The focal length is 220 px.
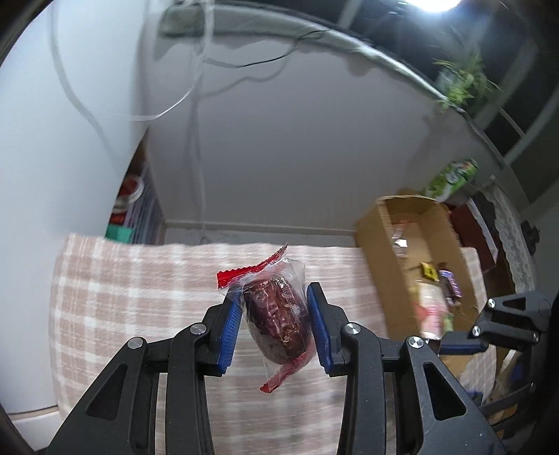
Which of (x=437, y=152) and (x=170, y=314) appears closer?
(x=170, y=314)

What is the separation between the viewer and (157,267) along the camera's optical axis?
194 mm

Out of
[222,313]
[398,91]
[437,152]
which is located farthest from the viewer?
[437,152]

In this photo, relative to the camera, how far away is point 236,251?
22.7 centimetres

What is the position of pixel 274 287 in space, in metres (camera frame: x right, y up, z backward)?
(-0.001, -0.026, -0.100)

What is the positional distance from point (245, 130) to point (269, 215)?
436 millimetres

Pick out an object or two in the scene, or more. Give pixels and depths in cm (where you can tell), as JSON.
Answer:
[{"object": "checked cloth", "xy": [122, 290], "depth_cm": 17.2}, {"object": "cardboard box", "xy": [391, 245], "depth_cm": 21.0}, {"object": "clear-wrapped dark red snack", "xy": [277, 316]}]

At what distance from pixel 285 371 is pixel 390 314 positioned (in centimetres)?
18.1

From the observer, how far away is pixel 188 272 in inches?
7.95

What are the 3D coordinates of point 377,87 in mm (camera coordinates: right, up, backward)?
(264, 374, -417)

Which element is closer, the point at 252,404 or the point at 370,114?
the point at 252,404

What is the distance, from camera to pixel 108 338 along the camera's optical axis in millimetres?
145

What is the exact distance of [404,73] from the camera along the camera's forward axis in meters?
0.363

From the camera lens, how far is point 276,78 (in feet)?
1.320

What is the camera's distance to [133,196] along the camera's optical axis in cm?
47.0

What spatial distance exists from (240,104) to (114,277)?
1.530 feet

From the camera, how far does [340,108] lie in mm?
482

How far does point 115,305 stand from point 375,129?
708 millimetres
